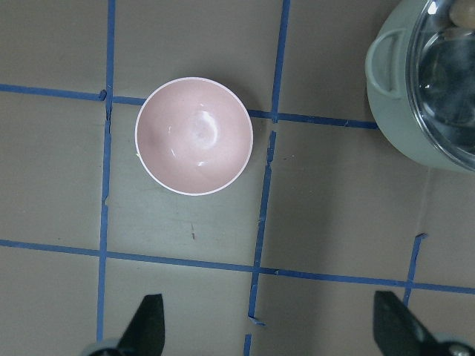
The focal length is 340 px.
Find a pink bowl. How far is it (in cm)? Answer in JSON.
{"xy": [194, 127], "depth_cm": 49.2}
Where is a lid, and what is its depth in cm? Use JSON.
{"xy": [441, 55], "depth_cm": 43.3}
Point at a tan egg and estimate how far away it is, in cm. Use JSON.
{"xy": [462, 20], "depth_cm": 40.6}
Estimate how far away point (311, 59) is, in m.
0.48
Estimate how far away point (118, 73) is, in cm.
48.7
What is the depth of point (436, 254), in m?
0.53
